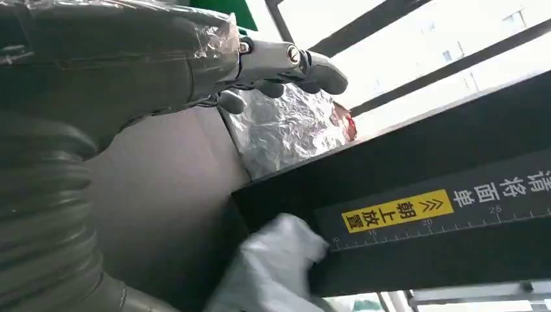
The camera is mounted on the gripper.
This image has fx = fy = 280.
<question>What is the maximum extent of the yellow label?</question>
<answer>85 mm.</answer>
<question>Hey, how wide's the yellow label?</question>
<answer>20 mm.</answer>
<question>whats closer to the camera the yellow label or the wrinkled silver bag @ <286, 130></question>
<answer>The yellow label.</answer>
